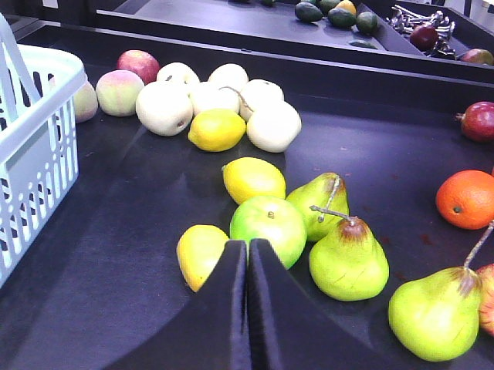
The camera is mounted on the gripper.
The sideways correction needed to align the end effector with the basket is 19 centimetres left.
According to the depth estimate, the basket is 36 centimetres from the camera.
